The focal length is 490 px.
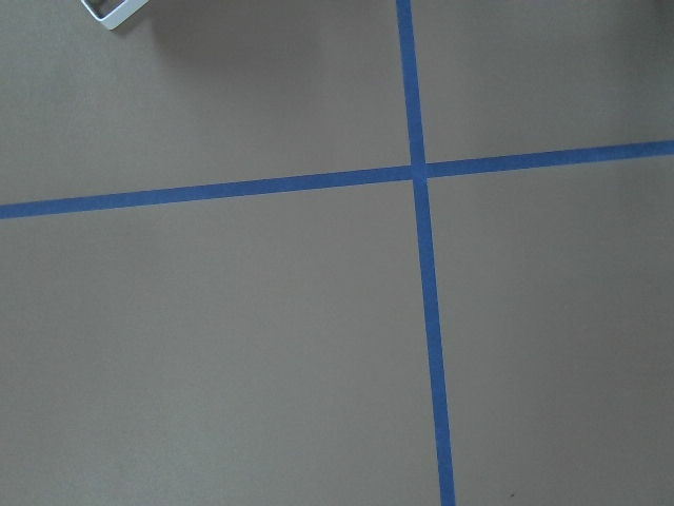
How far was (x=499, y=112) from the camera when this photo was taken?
1.085 ft

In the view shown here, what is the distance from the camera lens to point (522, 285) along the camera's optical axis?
13.13 inches

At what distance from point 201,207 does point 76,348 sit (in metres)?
0.13

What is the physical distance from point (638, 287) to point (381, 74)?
226mm

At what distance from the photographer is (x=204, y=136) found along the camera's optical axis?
33.8cm

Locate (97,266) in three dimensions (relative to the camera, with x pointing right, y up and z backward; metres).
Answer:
(-0.168, -0.007, -0.343)

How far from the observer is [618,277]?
33.1cm

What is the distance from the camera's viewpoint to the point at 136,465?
13.62 inches

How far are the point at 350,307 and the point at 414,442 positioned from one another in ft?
0.34

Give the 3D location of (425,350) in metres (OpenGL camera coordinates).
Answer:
(0.061, -0.065, -0.337)

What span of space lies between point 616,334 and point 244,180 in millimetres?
275

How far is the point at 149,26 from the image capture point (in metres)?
0.34

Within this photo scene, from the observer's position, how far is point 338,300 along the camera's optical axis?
0.34 meters

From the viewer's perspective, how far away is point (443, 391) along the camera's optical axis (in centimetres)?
33.7

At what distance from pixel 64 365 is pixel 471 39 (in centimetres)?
36.1

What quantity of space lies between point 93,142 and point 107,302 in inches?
4.38

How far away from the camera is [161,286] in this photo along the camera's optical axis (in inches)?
13.46

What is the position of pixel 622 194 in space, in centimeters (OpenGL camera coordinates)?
(19.2, 4.1, -33.0)
